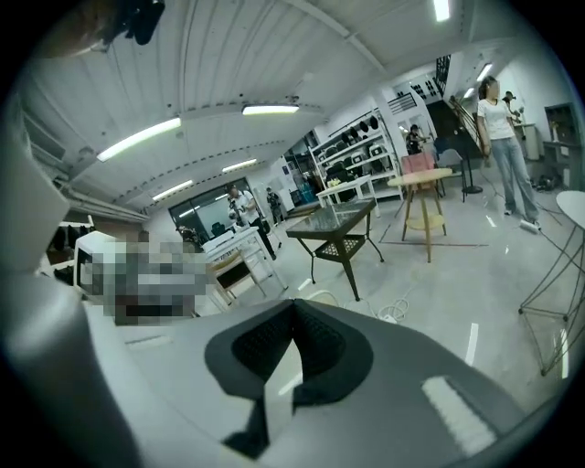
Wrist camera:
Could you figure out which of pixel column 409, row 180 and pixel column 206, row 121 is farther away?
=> Pixel column 206, row 121.
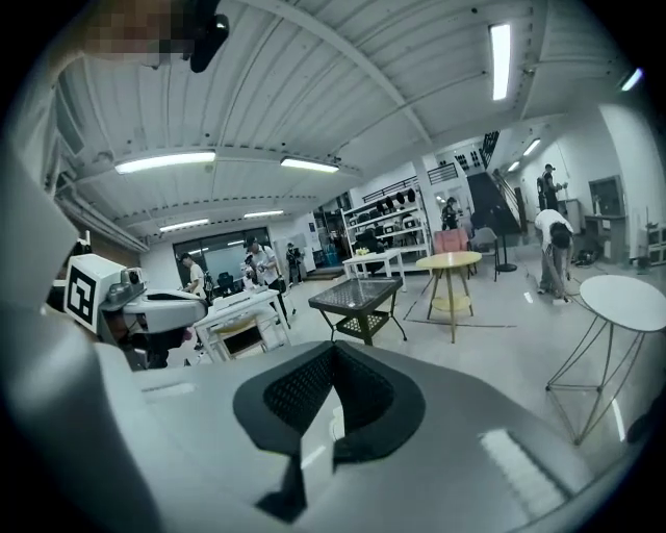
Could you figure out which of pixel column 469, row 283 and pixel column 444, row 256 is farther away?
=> Pixel column 469, row 283.
